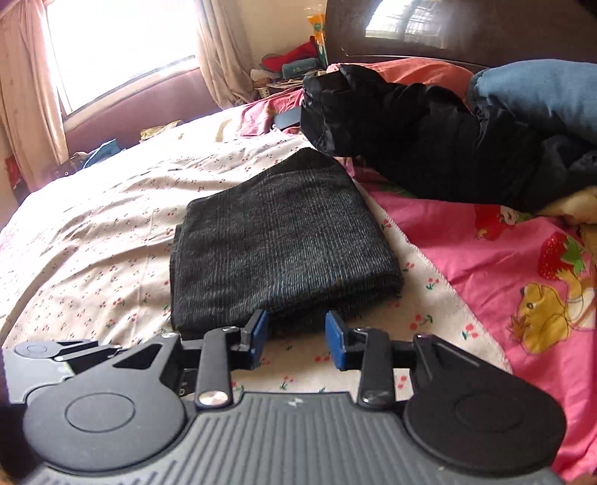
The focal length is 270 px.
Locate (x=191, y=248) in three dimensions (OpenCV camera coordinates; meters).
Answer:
(-0.115, -0.001, 0.296)

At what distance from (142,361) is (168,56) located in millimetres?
2664

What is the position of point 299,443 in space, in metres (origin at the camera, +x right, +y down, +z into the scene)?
(0.001, 0.037, 0.044)

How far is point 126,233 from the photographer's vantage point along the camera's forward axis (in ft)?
1.451

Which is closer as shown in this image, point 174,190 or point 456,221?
point 456,221

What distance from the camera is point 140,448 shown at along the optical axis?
3.7cm

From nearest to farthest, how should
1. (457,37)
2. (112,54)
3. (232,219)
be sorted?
(232,219)
(457,37)
(112,54)

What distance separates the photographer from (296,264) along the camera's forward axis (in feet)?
0.841

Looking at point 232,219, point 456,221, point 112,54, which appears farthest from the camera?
point 112,54

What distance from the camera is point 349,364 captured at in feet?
0.285

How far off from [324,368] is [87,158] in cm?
231.4

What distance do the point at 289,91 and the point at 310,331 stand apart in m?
1.262

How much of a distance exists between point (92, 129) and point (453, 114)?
254.6cm

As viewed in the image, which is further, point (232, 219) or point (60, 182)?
point (60, 182)

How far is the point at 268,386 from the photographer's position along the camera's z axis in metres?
0.205

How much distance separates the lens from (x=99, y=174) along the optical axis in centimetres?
87.1

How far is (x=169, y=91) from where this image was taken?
1801 millimetres

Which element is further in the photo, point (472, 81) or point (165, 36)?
point (165, 36)

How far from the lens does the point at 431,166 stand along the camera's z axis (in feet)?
0.924

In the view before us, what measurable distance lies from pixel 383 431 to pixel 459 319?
0.590ft

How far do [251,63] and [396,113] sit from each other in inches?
85.23

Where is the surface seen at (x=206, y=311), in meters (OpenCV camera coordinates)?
(-0.080, 0.056, 0.240)

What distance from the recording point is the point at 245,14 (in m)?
1.647
